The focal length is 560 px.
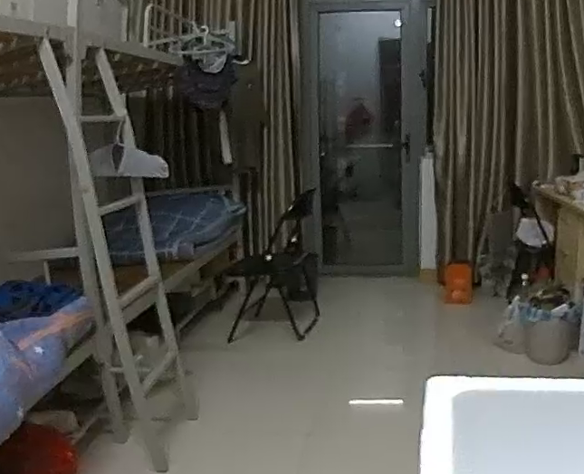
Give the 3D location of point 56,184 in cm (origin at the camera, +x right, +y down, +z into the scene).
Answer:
(-143.1, -36.1, 316.8)

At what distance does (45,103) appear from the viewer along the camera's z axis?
303.4cm

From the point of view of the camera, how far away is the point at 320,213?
4008mm

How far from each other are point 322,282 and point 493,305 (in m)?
1.23

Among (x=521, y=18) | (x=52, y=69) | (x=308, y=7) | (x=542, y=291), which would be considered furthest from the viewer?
(x=308, y=7)

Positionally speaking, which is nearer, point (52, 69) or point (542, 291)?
point (52, 69)

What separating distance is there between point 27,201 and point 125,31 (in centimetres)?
162.2

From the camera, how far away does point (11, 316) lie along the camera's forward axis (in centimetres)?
163.7

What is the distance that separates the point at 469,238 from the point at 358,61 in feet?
4.80

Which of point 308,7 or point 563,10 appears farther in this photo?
point 308,7

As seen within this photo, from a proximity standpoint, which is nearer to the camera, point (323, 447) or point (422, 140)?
point (323, 447)

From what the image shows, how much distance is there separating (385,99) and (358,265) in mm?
1206

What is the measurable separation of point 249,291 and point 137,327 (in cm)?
72.1

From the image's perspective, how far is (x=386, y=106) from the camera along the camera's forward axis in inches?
149.52

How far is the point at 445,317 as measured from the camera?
3053mm

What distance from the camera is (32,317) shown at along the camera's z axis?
1.61 meters

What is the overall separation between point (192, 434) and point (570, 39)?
3.31m

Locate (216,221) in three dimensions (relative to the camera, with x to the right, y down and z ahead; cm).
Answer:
(-46.0, -10.4, 340.2)

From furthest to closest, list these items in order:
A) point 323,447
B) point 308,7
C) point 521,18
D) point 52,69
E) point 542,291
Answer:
point 308,7 → point 521,18 → point 542,291 → point 323,447 → point 52,69

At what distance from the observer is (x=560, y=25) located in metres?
3.28

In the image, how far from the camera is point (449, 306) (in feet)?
10.66

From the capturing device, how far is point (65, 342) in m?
1.62

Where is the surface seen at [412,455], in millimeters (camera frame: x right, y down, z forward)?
(394, 733, 1740)
